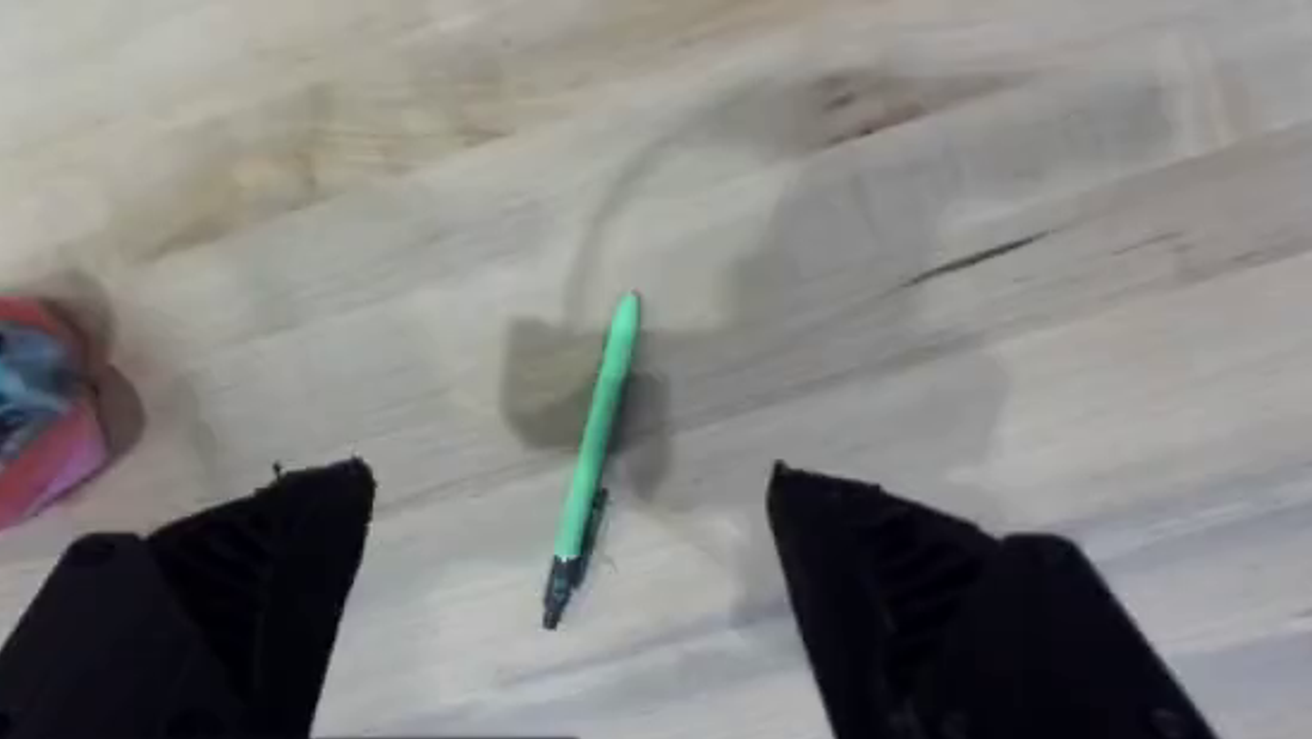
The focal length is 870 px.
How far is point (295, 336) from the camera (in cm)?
37.9
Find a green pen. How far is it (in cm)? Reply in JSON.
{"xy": [589, 498], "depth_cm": 36.4}
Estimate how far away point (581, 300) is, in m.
0.359
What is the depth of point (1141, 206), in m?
0.326
